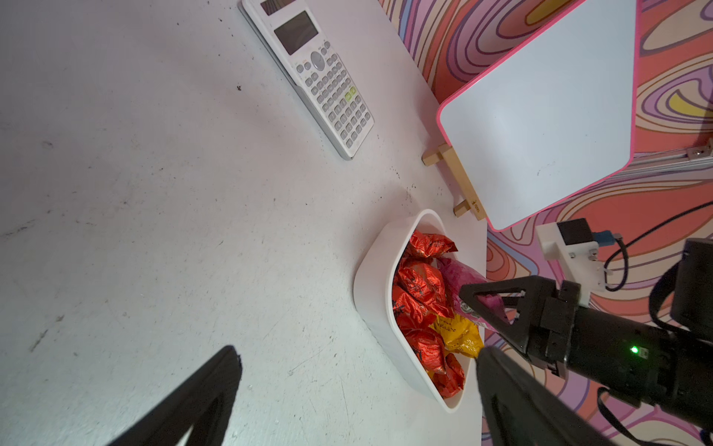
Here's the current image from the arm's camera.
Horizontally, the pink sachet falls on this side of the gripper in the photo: right
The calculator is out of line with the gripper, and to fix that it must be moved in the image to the right.
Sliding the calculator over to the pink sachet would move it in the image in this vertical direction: down.
